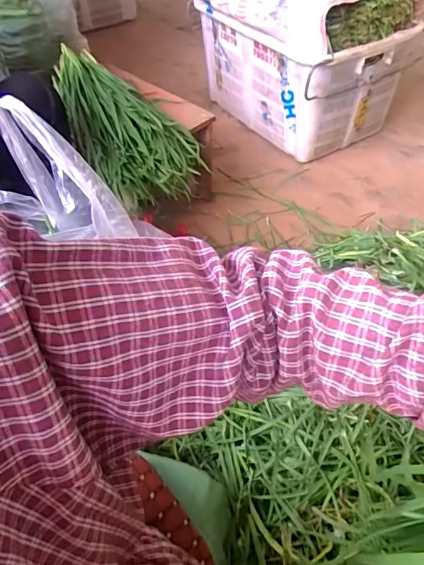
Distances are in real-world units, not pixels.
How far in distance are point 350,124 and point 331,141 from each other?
0.081 m

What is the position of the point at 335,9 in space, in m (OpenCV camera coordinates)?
(0.325, -0.713, 1.154)

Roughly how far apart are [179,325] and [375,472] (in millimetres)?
553

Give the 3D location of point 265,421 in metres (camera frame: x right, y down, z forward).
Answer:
(0.096, 0.252, 0.770)

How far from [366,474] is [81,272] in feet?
1.995

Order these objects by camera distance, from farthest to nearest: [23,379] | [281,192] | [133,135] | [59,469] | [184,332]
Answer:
1. [281,192]
2. [133,135]
3. [184,332]
4. [59,469]
5. [23,379]

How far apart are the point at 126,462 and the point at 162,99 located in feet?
3.638

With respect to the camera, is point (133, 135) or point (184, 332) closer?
point (184, 332)

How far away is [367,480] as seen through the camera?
0.656 m

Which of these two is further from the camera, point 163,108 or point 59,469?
point 163,108

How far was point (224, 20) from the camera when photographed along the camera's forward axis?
54.96 inches

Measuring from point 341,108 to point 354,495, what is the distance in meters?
1.133

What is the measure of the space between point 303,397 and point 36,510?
1.943 feet

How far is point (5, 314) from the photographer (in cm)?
19.4

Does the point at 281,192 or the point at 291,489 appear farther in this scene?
the point at 281,192

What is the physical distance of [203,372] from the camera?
0.293 meters

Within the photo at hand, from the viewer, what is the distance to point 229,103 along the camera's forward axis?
167.0 centimetres

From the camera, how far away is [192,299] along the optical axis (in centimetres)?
27.5

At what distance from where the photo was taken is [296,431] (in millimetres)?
728

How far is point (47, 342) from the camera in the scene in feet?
0.713

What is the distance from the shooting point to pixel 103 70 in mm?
1176

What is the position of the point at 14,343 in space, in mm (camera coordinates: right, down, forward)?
(-88, 28, 196)

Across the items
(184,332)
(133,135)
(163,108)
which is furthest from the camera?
(163,108)
